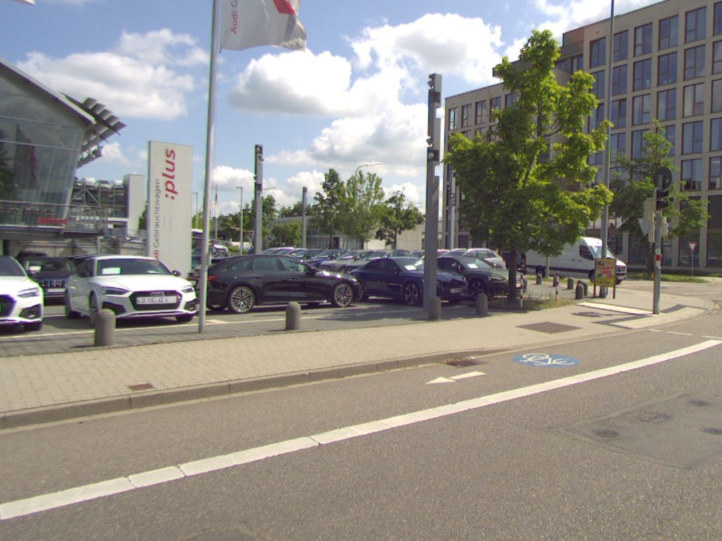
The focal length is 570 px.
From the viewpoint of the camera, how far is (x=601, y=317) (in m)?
12.6

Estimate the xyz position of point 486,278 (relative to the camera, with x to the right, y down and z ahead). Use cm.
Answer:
(388, 26, 1722)

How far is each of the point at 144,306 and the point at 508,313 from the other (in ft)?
24.8

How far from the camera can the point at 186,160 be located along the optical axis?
16607 mm

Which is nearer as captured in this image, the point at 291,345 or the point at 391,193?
the point at 291,345

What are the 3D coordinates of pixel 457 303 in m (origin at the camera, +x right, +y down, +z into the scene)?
(2.80, 0.92, 16.11)

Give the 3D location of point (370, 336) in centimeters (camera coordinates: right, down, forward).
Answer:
(18, 106, 948)

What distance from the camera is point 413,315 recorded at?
494 inches

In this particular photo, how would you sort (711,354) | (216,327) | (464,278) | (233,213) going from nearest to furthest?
(711,354) → (216,327) → (464,278) → (233,213)

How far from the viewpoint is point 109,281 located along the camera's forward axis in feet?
37.5

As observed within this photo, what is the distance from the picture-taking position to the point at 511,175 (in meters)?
13.5

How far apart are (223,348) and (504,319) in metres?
6.18

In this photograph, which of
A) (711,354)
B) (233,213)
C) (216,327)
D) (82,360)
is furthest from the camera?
(233,213)

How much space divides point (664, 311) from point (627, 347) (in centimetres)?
636

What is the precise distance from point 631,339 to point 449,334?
3287 millimetres

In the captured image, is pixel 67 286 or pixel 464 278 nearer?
pixel 67 286

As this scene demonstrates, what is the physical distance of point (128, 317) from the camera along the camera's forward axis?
36.6 feet

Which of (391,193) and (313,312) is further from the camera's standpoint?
(391,193)

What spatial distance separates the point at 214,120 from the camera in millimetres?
9903

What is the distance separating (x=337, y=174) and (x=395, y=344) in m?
46.9

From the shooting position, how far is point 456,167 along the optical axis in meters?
15.5

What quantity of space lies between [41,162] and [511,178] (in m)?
26.6

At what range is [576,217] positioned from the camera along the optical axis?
48.2 feet
